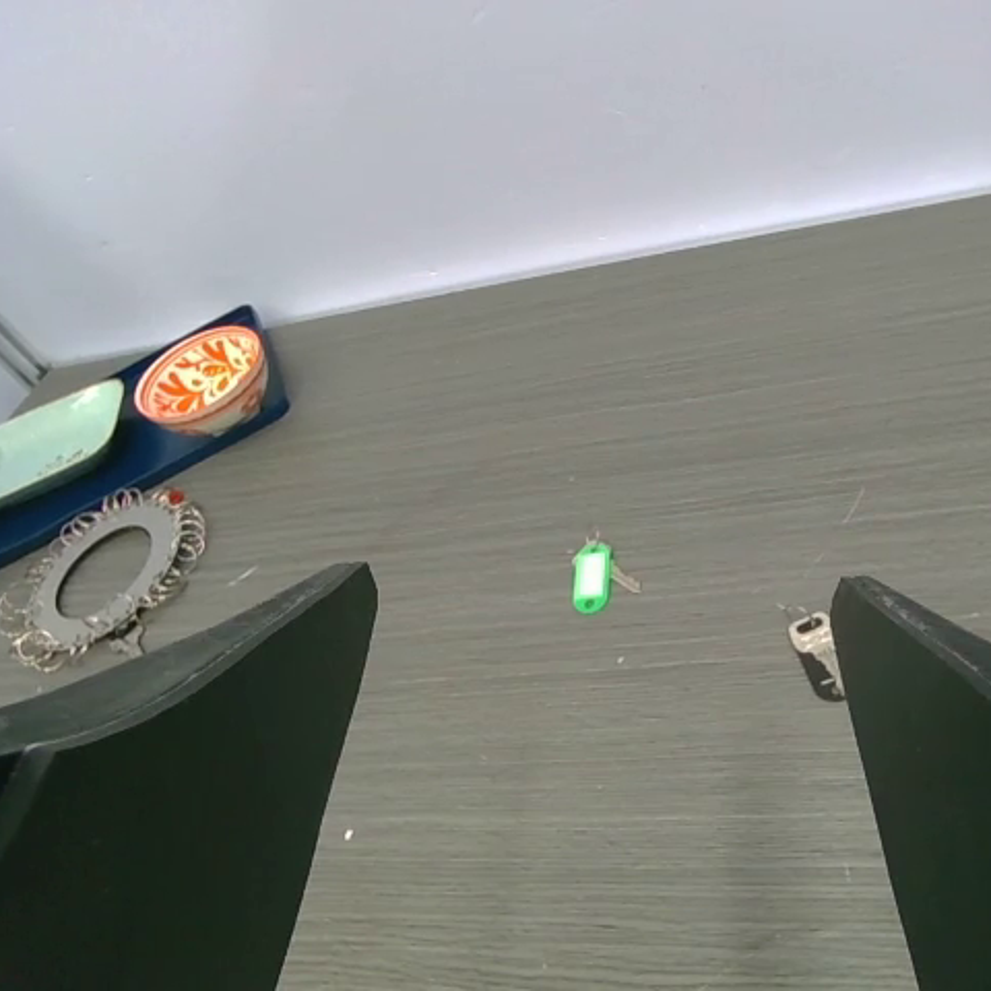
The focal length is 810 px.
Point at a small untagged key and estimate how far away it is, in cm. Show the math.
Location: (808, 628)
Opposite edges: (806, 612), (824, 699)
Apparent size = √((824 - 806)² + (699 - 612)²) = 89 px
Real size ≈ 4.8 cm
Distance from the camera = focal length · real size / apparent size = 810 · 4.8 / 89 = 43.7 cm
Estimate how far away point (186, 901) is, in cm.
8.7
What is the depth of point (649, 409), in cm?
58.4
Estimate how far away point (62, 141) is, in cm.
73.7
